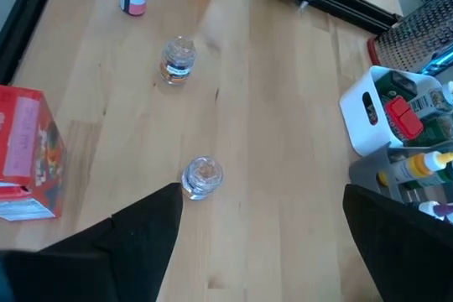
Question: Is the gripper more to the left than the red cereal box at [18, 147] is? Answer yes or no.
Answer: no

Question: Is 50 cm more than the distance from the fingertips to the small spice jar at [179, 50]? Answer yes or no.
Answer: yes

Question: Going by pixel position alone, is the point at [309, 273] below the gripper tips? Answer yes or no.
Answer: Yes.

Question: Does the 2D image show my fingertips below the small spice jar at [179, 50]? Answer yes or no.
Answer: Yes.

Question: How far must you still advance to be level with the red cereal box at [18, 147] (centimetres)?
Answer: Roughly 6.4 cm.

